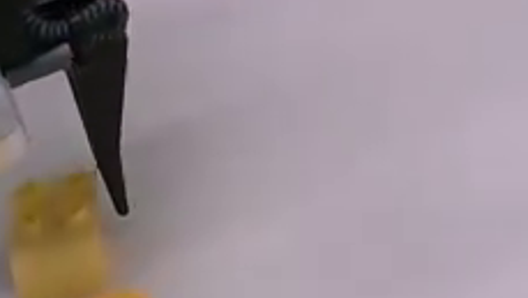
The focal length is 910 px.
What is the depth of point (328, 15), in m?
0.448
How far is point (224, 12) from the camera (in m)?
0.463
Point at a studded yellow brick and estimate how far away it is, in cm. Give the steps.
Location: (56, 246)
Endpoints: (9, 249), (100, 233)
Apparent size = sqrt((100 - 9)^2 + (249 - 233)^2) = 92 px
True size: about 3.4 cm
Distance = focal length * true size / apparent size = 910 * 3.4 / 92 = 33.6 cm
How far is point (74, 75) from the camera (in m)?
0.301
